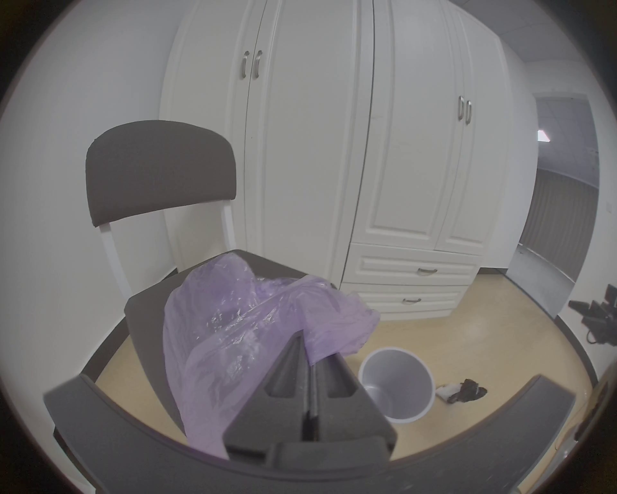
Q1. From this vantage point, how far off is the spot at <310, 256>, in inches? Round it.
A1. 26

Q2. Find the distance between the spot at <384, 162> and the camera. Answer in inches. Round it.
A2. 19

Q3. Between the spot at <347, 141> and the spot at <410, 250>, which is at greater depth?
A3. spot at <410, 250>

Q4. The spot at <384, 162> to the spot at <287, 144>, how far, in inches? Round it.
A4. 13

Q5. i need the depth for the spot at <449, 256>
Answer in inches. Round it.
A5. 25

Q6. the depth at the spot at <287, 144>, in inches? Round it.
A6. 19

Q7. What's the range from the camera to the spot at <384, 350>, in inches? Round it.
A7. 17

Q8. Q: distance between the spot at <384, 350> and the spot at <347, 141>, in inches? Round it.
A8. 26

